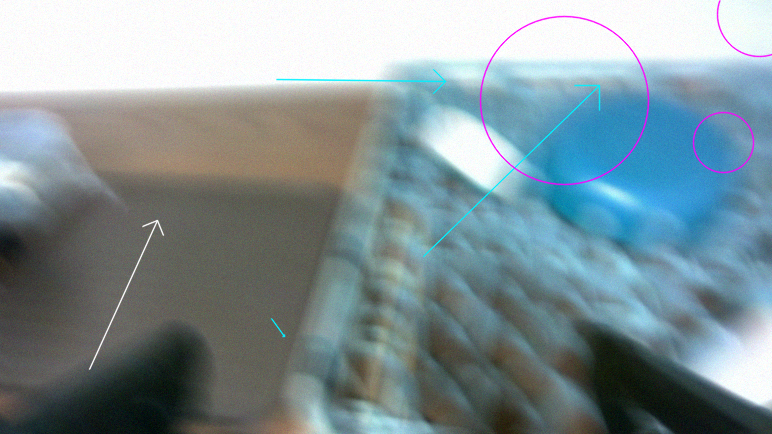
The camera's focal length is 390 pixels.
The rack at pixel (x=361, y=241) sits 10 in from the gripper's fingertips.
